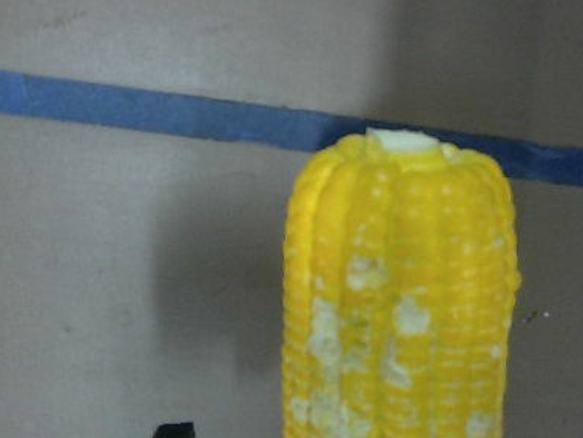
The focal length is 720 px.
[request] Estimate, in the real 3D scene, the distance from pixel (96, 381) to pixel (383, 90). (in meters)
[reply] It's about 0.106 meters.
[request] Would you say pixel (426, 269) lies more than 0.072 meters from where the camera is?
[reply] yep
[request] what is distance between pixel (426, 269) and pixel (275, 218)
(in meters)
[reply] Estimated: 0.058 meters.
